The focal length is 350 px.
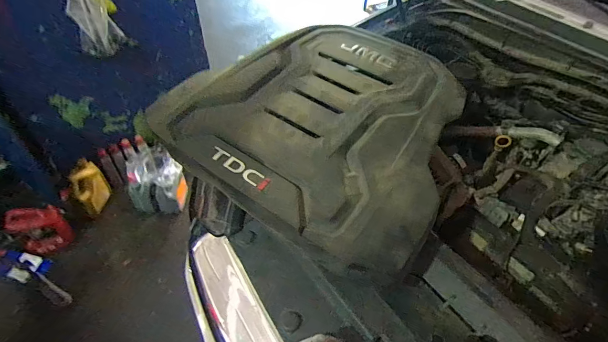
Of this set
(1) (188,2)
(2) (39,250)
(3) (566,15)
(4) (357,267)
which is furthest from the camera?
(1) (188,2)

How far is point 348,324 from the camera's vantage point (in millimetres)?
533

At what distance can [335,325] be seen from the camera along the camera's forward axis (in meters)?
0.535

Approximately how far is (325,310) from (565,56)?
2.894ft

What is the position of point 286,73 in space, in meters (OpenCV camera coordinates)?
(-0.036, -0.204, 0.734)

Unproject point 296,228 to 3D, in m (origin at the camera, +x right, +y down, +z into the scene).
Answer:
(-0.011, 0.084, 0.512)

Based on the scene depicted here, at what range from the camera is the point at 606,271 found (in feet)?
2.024

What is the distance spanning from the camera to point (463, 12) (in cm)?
106.3

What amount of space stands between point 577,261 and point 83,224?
1900mm

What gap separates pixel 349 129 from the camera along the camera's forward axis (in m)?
0.630

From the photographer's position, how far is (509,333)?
1.659 feet

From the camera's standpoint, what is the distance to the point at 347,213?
0.526m

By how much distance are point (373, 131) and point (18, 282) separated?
1947 mm

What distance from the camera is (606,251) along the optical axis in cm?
62.6

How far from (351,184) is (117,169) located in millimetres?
1794

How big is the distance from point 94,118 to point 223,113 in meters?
1.429

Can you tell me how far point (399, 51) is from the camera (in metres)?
0.780

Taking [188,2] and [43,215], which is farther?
[188,2]

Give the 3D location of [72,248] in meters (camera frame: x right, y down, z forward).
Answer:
(-1.140, 0.384, 1.739)

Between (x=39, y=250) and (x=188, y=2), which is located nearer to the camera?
(x=39, y=250)

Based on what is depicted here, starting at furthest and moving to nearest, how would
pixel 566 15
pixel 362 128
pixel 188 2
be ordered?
pixel 188 2
pixel 566 15
pixel 362 128

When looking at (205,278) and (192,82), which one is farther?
(192,82)

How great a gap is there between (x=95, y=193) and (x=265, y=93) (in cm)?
160.2
